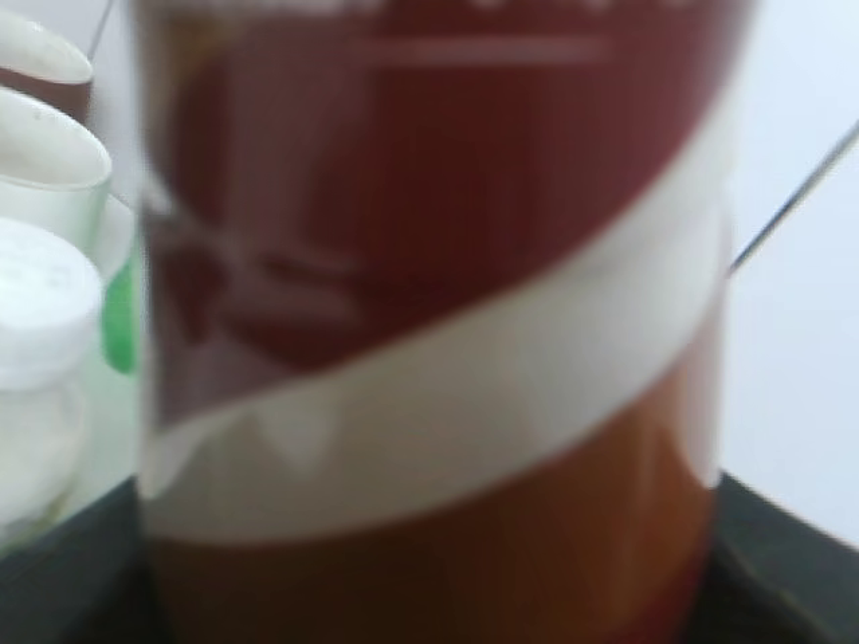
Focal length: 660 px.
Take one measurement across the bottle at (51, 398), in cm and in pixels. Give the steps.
Actual size: about 6.4 cm
Endpoints: (51, 232), (51, 513)
Size in the image = 513 - 232 = 281 px
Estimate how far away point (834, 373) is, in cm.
30.8
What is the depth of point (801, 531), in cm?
7.4
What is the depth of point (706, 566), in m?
0.07
